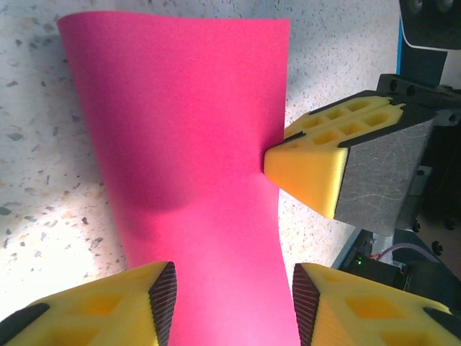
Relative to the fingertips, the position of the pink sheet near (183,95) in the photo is higher.
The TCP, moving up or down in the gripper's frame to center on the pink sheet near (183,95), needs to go 2.0 inches up.
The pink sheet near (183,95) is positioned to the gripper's left.
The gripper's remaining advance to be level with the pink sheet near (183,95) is 1.6 inches.
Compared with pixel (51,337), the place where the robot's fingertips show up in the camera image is higher.
